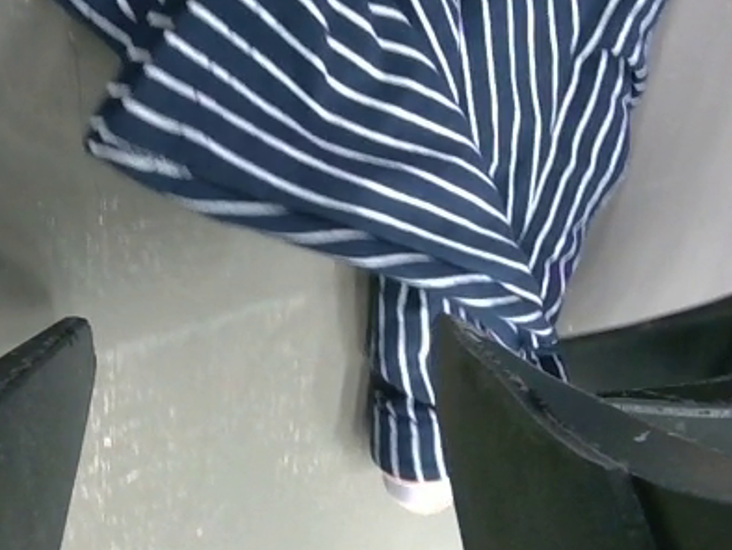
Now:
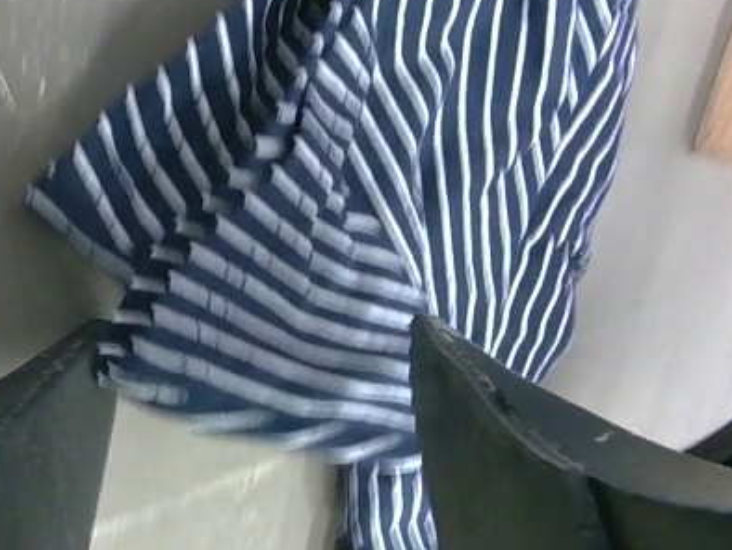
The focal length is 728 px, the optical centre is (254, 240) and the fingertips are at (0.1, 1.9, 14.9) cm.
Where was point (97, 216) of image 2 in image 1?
out of view
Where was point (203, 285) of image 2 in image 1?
[201, 52]
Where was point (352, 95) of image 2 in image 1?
out of view
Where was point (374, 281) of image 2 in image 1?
[400, 82]
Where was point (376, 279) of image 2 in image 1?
[402, 81]
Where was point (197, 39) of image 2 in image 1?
out of view
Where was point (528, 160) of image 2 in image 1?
out of view
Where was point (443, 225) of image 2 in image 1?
[482, 30]
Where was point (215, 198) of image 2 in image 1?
out of view
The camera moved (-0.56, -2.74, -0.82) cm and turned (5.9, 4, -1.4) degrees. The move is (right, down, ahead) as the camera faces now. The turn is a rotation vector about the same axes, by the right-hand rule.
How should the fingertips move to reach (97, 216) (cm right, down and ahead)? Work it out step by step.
In image 1: out of view, so can't triangulate
Estimated depth ≈ 13.1 cm
Right of the camera = (x − centre x) × depth / focal length = (97 − 254) × 13.1 / 728 = -2.8 cm
Down from the camera = (y − centre y) × depth / focal length = (216 − 240) × 13.1 / 728 = -0.4 cm
From the fingertips = (right, down, depth) − fingertips = (-2.8, -0.4, 13.1) − (0.1, 1.9, 14.9) = (-2.9, -2.3, -1.8) cm
Between the fingers? no
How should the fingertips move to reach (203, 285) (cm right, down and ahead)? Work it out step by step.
In image 1: (201, 52)
Lens distortion: small
Without the rotation = (201, 52) rotated by (-5.9, -4, 1.4) degrees = (155, 127)
Parallax in y = 127 − 285 = -158 px
Pixels from centre = 127 − 240 = -113 px
Depth = (focal length × move down − pixels from centre × move ahead) / parallax = (728 × (-2.74) − (-113) × (-0.82)) / (-158) = (-1994.72 − 92.66) / (-158) = -2087.38 / (-158) = 13.2 cm
Right of the camera = (x − centre x) × depth / focal length = (203 − 254) × 13.2 / 728 = -0.9 cm
Down from the camera = (y − centre y) × depth / focal length = (285 − 240) × 13.2 / 728 = 0.8 cm
From the fingertips = (right, down, depth) − fingertips = (-0.9, 0.8, 13.2) − (0.1, 1.9, 14.9) = (-1.0, -1.1, -1.7) cm
Between the fingers? no
